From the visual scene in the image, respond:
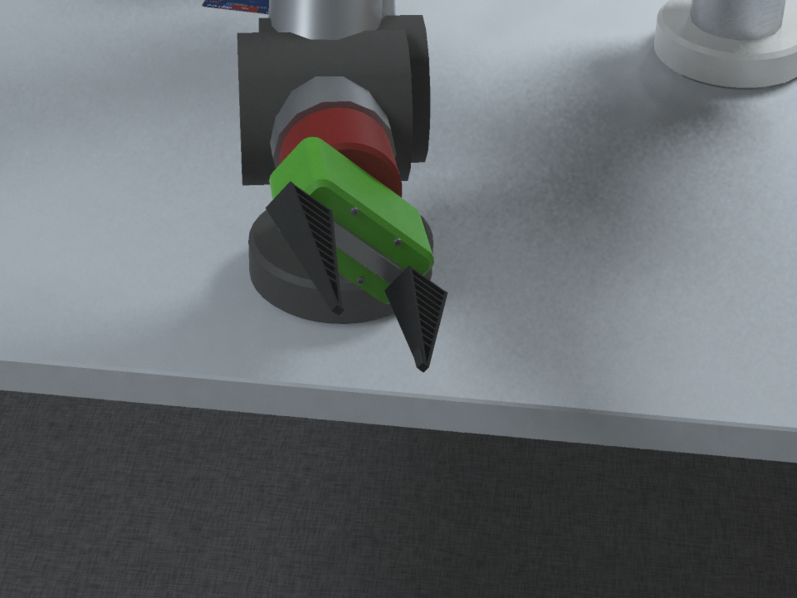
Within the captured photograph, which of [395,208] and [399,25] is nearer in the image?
[395,208]

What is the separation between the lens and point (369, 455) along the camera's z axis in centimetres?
222.6

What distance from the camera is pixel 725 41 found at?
5.030 feet

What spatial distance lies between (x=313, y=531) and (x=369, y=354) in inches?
36.75

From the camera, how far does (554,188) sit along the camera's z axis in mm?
1394

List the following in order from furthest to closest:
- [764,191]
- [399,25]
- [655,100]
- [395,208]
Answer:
[655,100] → [764,191] → [399,25] → [395,208]

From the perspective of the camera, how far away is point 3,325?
1.228m

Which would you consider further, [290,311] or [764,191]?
[764,191]

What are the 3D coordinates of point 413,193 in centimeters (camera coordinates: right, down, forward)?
(1.1, -8.3, 138.3)

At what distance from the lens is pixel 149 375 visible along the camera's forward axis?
119.3 cm

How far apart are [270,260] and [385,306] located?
8.8 centimetres

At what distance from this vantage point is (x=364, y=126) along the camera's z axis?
3.546 ft

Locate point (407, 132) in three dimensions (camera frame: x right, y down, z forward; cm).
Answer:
(0.6, -10.8, 113.4)

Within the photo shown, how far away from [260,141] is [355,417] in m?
0.202

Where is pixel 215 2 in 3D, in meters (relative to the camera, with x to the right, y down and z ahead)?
(-0.172, -0.279, 1.649)

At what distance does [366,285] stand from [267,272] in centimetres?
21.3

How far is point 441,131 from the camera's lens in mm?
1464

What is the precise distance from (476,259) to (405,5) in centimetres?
42.8

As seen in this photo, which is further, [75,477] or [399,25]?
[75,477]

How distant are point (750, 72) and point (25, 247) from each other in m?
0.641

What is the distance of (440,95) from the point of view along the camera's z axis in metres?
1.514

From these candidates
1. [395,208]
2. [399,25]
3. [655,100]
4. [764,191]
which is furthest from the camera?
[655,100]

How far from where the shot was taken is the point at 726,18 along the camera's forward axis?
1.528 metres
